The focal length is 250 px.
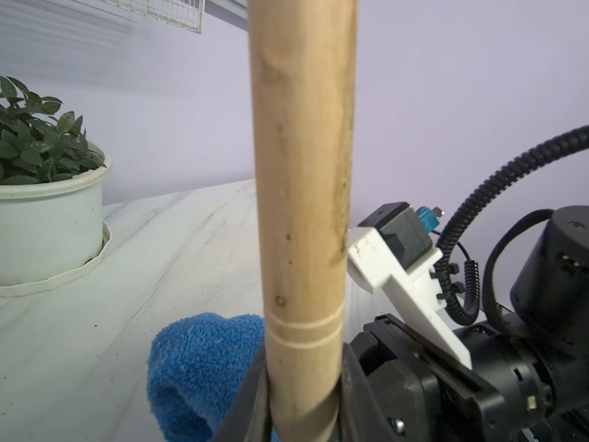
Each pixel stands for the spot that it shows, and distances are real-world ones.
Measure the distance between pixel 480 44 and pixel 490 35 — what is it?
0.068 feet

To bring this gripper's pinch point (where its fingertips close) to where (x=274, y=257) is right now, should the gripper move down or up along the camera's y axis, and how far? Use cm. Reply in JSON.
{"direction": "up", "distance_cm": 4.2}

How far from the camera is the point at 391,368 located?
13.3 cm

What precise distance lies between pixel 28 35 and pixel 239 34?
35.9cm

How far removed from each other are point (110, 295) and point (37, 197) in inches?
5.56

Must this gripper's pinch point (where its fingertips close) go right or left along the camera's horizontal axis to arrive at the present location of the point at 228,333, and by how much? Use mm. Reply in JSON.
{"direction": "left", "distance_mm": 43}

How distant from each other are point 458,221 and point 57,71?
55.1 cm

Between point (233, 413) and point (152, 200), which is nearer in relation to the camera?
point (233, 413)

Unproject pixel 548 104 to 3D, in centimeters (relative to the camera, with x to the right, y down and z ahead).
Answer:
(50.7, -21.8, 46.4)

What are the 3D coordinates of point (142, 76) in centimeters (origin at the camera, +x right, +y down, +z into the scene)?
(-27.7, -24.7, 46.7)

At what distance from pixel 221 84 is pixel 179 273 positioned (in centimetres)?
42.0

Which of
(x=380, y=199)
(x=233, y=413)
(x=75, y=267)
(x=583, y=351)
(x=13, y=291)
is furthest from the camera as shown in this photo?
(x=380, y=199)

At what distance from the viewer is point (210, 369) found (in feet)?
0.409

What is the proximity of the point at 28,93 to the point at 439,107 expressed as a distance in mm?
721

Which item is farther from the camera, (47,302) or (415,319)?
(47,302)

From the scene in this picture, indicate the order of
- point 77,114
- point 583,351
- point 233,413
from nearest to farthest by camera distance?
point 233,413, point 583,351, point 77,114

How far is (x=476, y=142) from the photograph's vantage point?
54.5cm

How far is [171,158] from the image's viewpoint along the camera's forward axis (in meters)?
0.584

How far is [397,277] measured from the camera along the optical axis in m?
0.133

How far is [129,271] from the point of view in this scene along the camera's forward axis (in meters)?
0.389

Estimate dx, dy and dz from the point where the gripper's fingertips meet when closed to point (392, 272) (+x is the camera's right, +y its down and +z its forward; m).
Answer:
(0.049, -0.023, 0.038)

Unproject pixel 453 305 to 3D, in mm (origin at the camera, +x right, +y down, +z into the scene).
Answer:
(103, 51, 155)

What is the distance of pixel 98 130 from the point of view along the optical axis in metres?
0.456

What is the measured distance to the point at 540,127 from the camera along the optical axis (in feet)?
1.569

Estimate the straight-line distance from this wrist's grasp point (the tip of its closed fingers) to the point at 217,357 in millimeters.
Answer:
58

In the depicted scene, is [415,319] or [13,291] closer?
[415,319]

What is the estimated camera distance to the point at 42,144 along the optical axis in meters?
0.277
